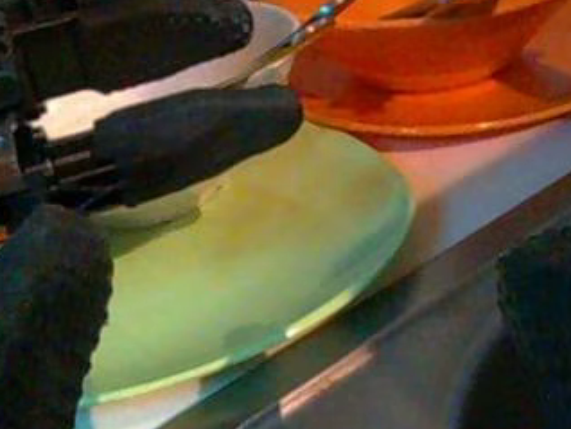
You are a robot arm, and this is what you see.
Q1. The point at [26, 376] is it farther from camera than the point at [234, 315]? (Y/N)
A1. N

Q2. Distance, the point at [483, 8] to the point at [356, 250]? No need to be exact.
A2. 126 millimetres

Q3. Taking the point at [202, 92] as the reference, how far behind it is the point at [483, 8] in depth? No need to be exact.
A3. 113 millimetres

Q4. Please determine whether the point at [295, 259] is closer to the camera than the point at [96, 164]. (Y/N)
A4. N

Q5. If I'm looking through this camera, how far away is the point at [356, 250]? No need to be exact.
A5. 249 millimetres

